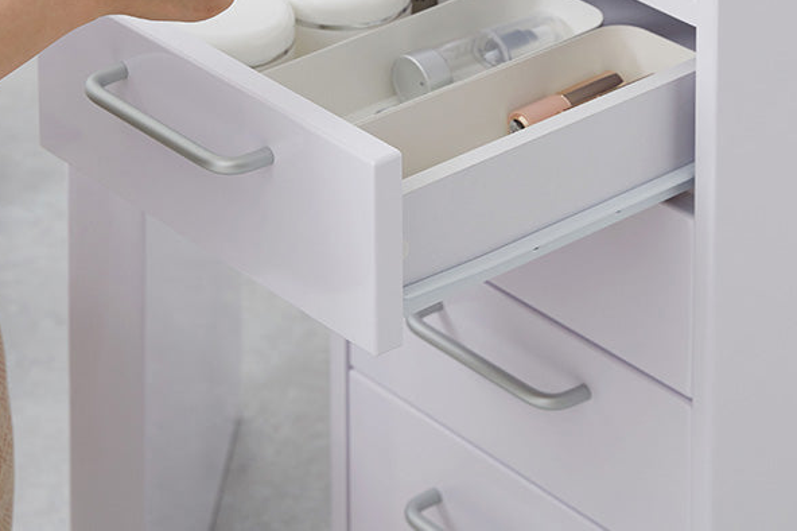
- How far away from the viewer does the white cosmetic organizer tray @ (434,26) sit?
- 5.5 ft
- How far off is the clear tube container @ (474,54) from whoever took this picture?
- 5.5 ft
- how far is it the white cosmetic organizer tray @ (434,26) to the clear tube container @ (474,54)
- 0.1 ft
